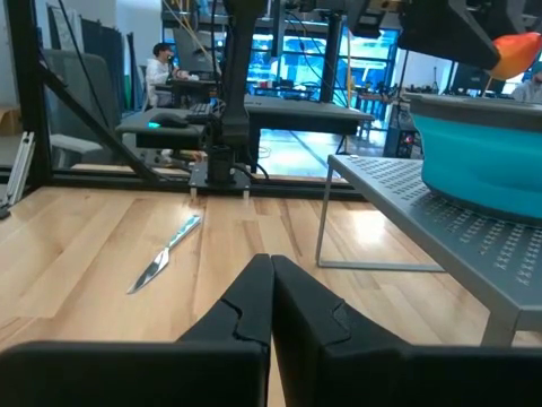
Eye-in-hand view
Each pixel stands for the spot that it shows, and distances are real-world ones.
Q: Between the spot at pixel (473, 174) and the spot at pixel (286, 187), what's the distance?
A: 52.2 cm
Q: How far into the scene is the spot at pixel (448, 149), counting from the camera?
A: 29.3 cm
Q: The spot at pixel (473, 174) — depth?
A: 29.3 cm
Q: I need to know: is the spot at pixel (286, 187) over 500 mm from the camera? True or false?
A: true
